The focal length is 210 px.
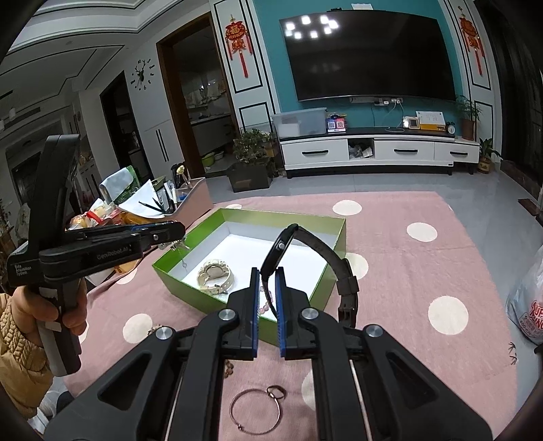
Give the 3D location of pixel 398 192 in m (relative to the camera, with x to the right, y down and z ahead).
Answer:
(0.343, -0.072, 0.473)

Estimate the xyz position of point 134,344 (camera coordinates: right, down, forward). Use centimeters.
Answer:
(-22.8, 21.1, 25.5)

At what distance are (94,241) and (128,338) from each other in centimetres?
27.8

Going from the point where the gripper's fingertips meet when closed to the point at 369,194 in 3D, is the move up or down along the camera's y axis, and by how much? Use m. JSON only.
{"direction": "up", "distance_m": 0.107}

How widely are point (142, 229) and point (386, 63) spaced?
7.210 ft

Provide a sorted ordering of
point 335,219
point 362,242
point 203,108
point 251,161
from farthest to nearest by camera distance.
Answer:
point 203,108 > point 251,161 > point 362,242 > point 335,219

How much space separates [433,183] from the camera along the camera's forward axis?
136.2 cm

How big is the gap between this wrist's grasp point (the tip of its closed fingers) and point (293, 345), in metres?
0.07

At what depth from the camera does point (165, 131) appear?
8.023ft

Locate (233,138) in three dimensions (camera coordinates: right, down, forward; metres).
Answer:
(-0.685, -1.606, 3.856)

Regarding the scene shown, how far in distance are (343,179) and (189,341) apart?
1.84 m

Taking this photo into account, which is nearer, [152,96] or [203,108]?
[152,96]

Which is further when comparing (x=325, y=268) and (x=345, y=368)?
(x=325, y=268)

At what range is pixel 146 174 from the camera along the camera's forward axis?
3.63 m

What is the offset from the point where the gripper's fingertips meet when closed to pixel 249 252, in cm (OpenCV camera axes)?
(-3.9, 2.9, 29.1)

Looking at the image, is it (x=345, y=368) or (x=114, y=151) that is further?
(x=114, y=151)

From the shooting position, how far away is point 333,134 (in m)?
1.63

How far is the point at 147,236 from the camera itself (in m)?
0.16

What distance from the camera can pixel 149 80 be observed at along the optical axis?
6.707 ft

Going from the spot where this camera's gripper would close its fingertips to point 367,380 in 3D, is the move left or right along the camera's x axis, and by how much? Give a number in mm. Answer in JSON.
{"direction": "right", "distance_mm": 31}

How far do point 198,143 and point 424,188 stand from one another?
304.2 cm

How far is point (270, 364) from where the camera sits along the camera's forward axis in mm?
214

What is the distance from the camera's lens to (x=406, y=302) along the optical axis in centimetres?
23.5

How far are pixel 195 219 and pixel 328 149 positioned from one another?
1.46 metres

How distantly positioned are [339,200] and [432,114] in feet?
6.35

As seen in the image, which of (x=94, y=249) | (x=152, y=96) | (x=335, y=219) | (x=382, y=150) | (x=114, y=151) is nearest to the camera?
(x=94, y=249)

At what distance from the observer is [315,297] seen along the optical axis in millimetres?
221
